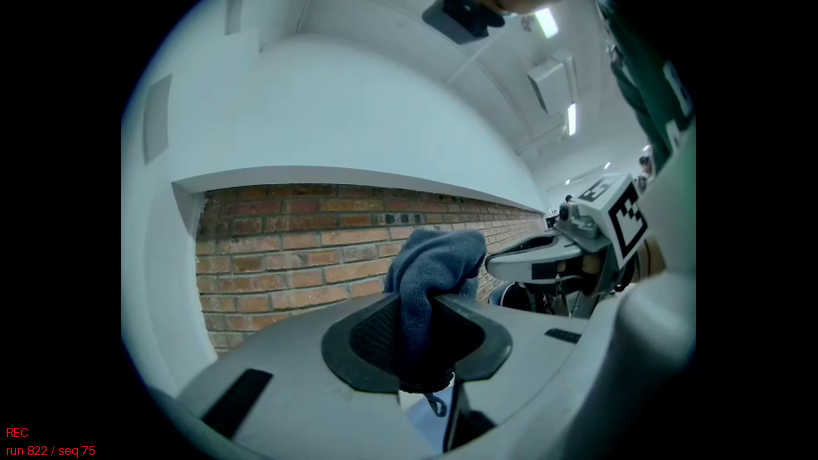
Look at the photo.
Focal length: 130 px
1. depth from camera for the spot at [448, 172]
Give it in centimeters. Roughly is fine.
around 56 centimetres
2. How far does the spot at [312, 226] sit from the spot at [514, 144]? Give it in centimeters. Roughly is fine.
around 352 centimetres
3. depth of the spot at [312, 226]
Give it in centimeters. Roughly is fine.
around 38 centimetres
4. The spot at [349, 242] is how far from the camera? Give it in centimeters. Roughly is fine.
around 43 centimetres
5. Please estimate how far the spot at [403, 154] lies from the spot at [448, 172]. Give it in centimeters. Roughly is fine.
around 23 centimetres
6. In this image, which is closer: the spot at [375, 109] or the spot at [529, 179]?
the spot at [375, 109]
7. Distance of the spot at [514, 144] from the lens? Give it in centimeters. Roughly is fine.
around 214 centimetres
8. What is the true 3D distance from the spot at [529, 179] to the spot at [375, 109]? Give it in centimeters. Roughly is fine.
around 308 centimetres
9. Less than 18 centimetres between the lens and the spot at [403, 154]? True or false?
false
